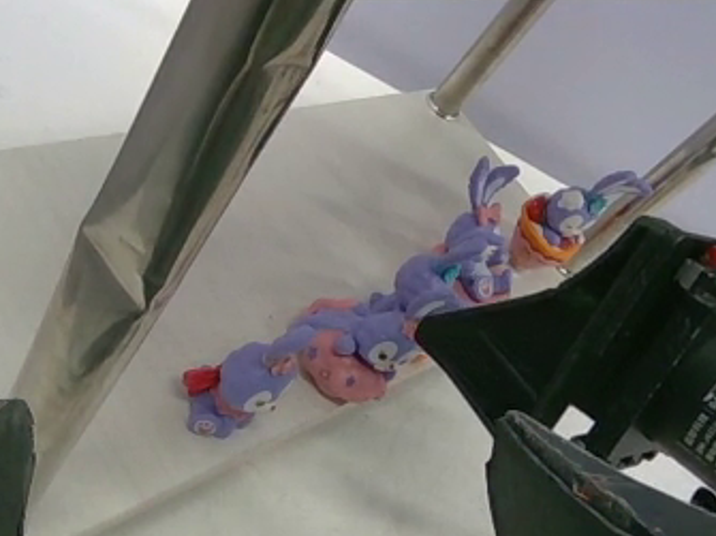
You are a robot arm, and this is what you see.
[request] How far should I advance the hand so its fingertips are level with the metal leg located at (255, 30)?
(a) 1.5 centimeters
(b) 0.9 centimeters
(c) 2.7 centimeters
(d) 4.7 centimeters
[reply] d
